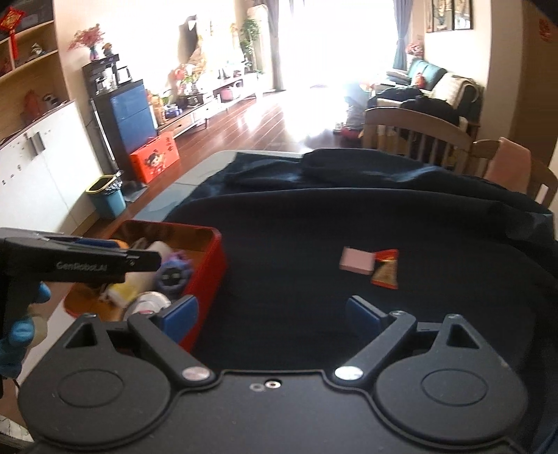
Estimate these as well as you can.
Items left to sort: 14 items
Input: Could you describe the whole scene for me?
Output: A black gripper reaches over a table covered with a dark cloth in a bright home, with a couple of small items and a filled red container on it. Behind the table are wooden chairs, a sunlit living area with a sofa, and shelves along the left side.
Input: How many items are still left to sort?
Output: 14 items
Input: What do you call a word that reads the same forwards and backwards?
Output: A palindrome
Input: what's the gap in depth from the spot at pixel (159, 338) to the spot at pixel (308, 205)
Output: 0.33m.
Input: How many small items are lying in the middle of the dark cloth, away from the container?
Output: There are two small items there.
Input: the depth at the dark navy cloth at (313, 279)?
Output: 0.34m.
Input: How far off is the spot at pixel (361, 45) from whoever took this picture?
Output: 3.33m.
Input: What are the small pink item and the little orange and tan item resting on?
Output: The dark tablecloth
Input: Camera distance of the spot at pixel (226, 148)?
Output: 2.52m.
